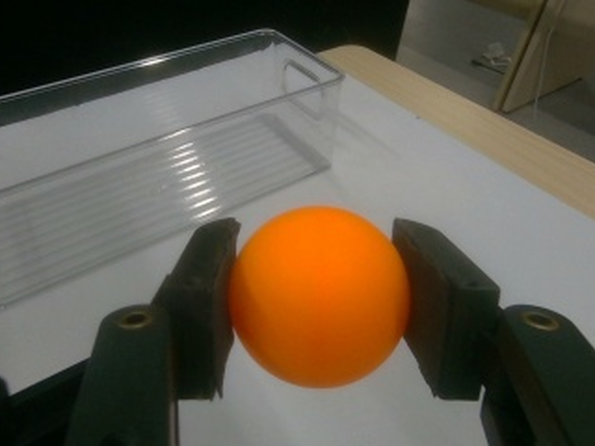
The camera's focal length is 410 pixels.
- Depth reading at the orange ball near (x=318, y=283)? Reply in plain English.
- It's roughly 3.0 inches from the lens.
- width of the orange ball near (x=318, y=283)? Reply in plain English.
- About 1.4 inches, judging by the image.
